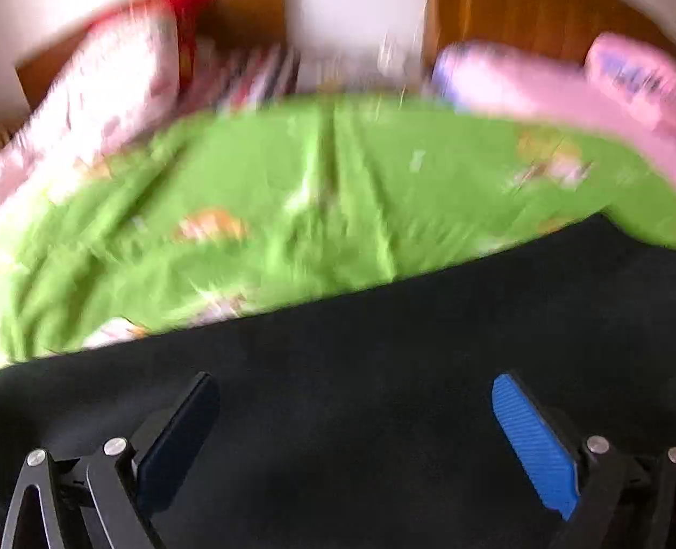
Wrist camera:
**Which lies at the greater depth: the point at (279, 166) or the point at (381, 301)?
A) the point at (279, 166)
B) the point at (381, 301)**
A)

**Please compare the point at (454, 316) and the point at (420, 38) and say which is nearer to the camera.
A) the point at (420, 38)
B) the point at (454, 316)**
B)

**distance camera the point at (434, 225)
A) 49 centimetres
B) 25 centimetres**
B)

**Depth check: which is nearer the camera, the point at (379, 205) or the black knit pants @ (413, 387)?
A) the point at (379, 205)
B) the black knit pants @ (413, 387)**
B)

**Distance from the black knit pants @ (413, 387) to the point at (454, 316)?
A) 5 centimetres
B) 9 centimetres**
A)

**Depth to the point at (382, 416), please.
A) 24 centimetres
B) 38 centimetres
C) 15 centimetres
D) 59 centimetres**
C)

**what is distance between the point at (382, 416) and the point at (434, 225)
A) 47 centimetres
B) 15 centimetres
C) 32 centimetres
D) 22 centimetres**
B)

